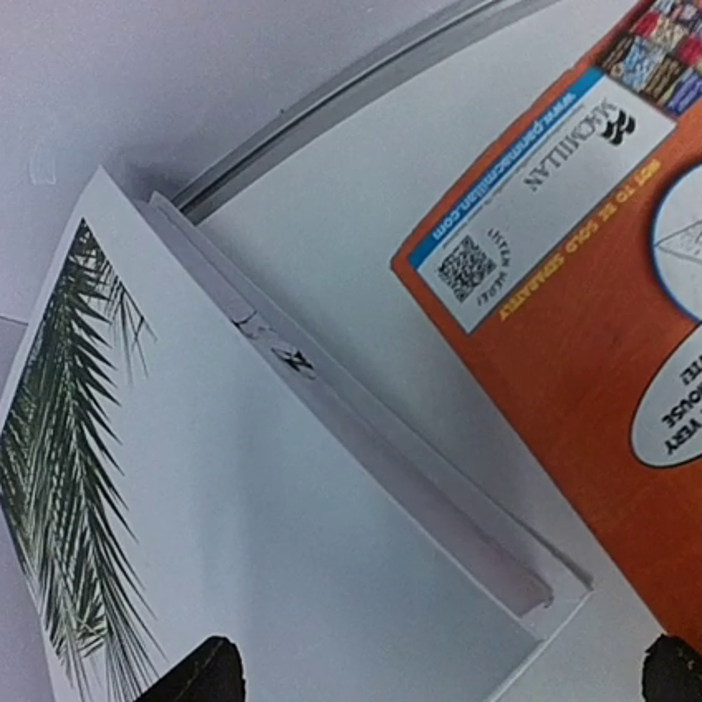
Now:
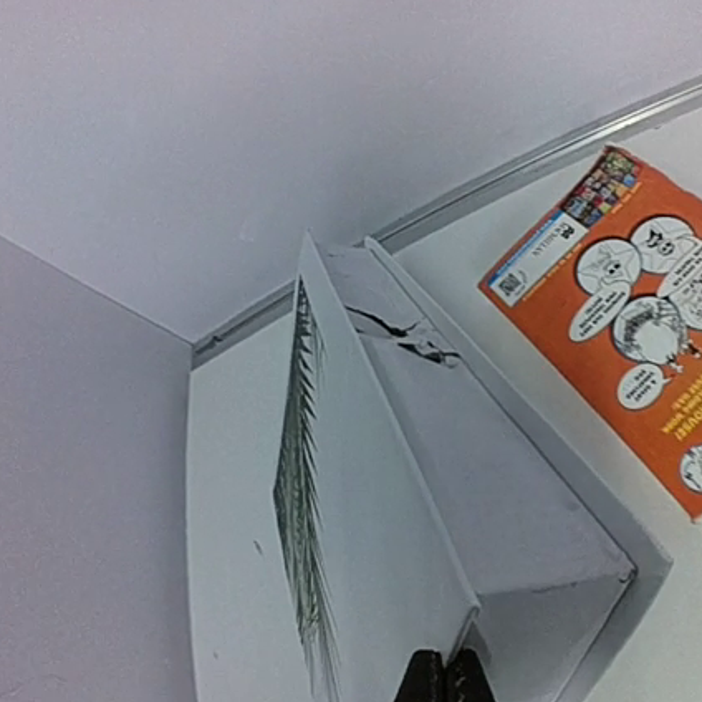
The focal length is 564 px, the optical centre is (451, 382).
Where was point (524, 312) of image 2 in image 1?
[504, 353]
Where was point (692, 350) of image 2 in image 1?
out of view
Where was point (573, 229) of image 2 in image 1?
[633, 120]
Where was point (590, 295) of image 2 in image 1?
[694, 323]
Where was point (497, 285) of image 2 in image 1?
[434, 268]
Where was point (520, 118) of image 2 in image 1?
out of view
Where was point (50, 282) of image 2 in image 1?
out of view
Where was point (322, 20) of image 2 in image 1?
out of view
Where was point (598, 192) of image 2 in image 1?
[692, 29]
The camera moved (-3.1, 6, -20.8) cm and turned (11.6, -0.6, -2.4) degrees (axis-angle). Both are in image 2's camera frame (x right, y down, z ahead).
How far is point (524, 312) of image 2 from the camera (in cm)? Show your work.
Same point in image 1: (504, 353)
Lens distortion: small
Without the rotation = (504, 353) rotated by (-11.6, 0.6, 2.4) degrees = (509, 470)
Shift in y = 470 - 312 = 158 px
Pixels from centre = 470 - 382 = 88 px
Depth = (focal length * move down - pixels from centre * move ahead) / shift = (564 * 6 - 88 * (-20.8)) / 158 = (3384 - (-1830.4)) / 158 = 5214.4 / 158 = 33.0 cm
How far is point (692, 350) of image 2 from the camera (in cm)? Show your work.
Same point in image 1: out of view, so can't triangulate
Depth: about 26.9 cm
